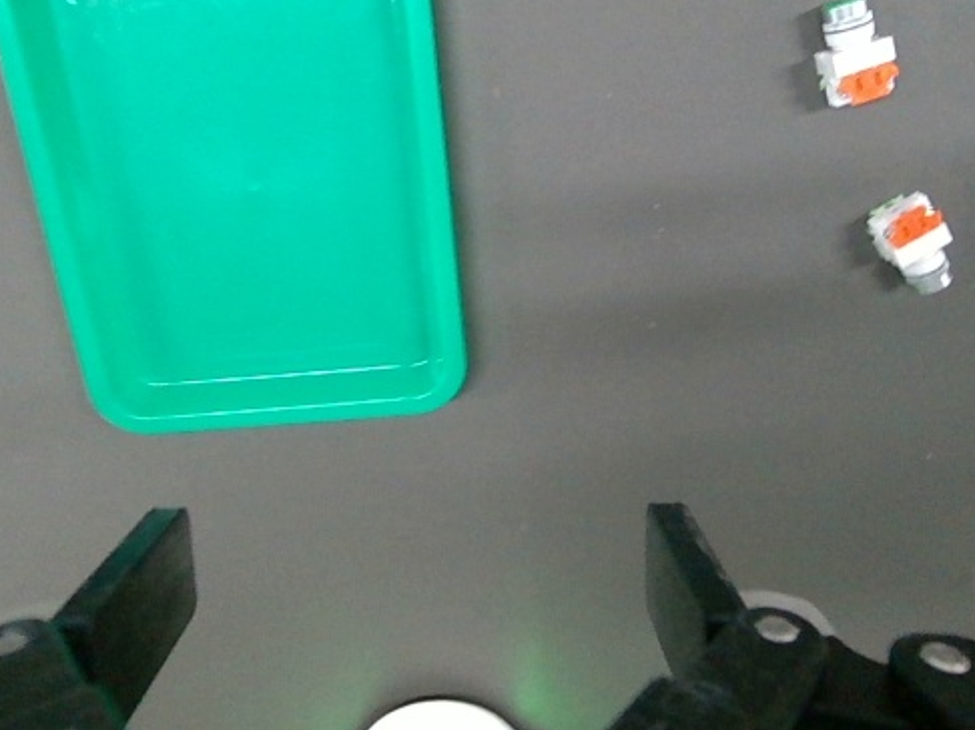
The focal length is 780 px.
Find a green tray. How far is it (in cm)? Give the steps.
Pixel: (221, 79)
Edge pixels: (35, 190), (444, 151)
Apparent size = √((444 - 35)² + (190 - 151)²) = 411 px
True size ≈ 26.8 cm
Depth = focal length × true size / apparent size = 780 × 26.8 / 411 = 50.9 cm
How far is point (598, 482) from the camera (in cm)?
58.9
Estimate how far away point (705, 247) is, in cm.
53.3
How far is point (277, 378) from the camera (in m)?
0.562
